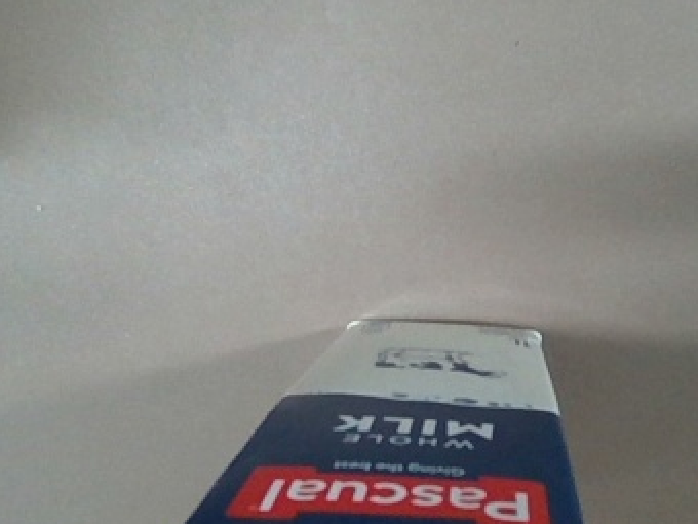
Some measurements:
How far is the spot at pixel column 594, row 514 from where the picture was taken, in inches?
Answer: 12.0 inches
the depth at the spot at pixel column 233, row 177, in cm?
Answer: 31.3 centimeters
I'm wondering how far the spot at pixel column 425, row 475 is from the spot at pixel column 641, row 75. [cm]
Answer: 19.1 centimeters
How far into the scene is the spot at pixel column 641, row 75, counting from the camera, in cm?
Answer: 28.3 centimeters
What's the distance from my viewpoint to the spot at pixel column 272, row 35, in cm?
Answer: 30.4 centimeters
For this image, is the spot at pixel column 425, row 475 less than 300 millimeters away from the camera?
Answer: yes
